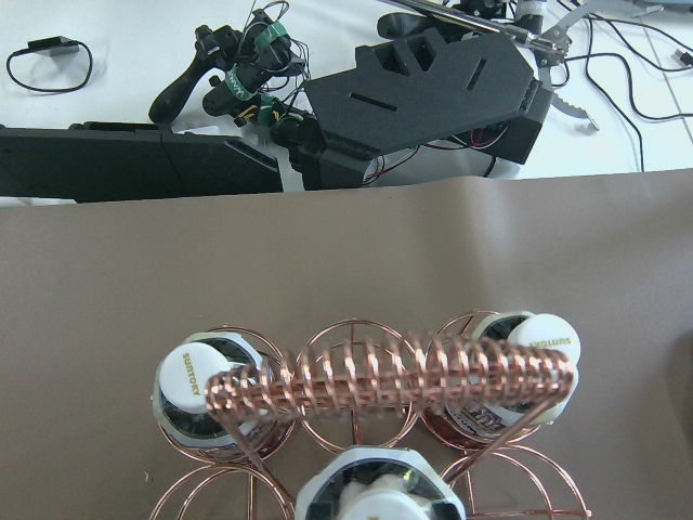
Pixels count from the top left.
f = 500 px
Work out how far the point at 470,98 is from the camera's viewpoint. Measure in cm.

It's 53.2 centimetres away.

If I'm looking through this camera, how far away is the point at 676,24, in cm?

76.5 centimetres, roughly.

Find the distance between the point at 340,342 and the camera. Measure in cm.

It's roughly 45.3 centimetres from the lens.

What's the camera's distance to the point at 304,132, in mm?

I'd estimate 566 millimetres.

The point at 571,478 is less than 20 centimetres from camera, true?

no

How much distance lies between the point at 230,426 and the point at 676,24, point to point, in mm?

About 921 millimetres, straight-line.

